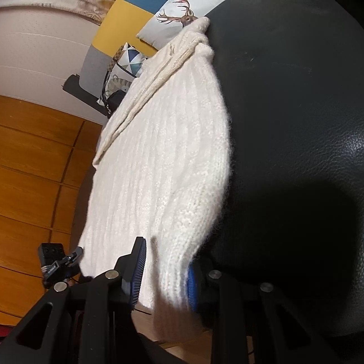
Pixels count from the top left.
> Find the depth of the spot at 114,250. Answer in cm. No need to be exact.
It's roughly 21 centimeters from the lens.
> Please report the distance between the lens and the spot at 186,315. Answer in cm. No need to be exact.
The spot at 186,315 sits about 9 centimeters away.
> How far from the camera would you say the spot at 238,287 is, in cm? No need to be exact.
Around 7 centimeters.
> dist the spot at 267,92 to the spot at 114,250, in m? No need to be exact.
Roughly 0.25 meters.
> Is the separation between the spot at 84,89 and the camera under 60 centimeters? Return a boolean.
False
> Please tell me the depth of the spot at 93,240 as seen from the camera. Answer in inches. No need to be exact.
Depth: 11 inches.
